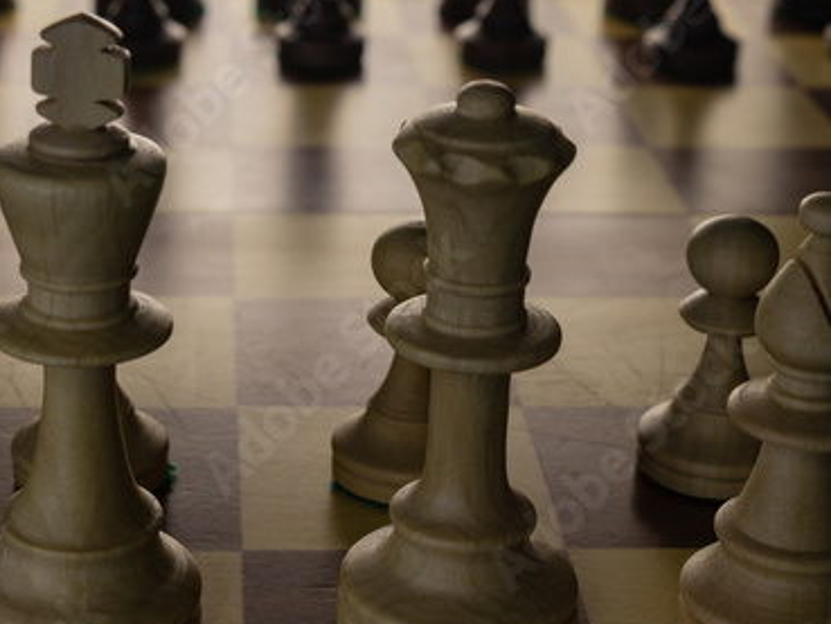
Q: how wide the king's cross finial at (82, 73) is?
A: 0.5 in
Q: What's the z-distance of the wooden chess piece at (82, 447) from the camera?
A: 17.1 in
Q: Tell me the distance from the viewpoint to the king's cross finial at (82, 73).
A: 16.4 in
